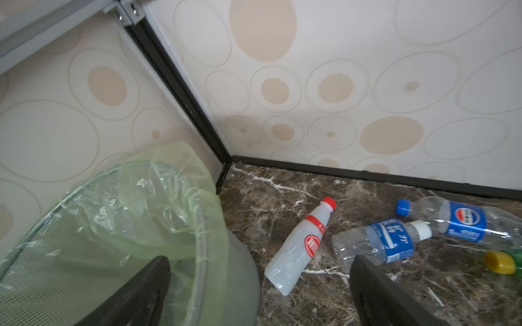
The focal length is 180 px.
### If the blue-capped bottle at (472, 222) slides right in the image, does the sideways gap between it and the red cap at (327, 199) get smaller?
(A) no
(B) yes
(A)

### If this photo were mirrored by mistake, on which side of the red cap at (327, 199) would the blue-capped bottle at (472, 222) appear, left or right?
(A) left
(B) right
(A)

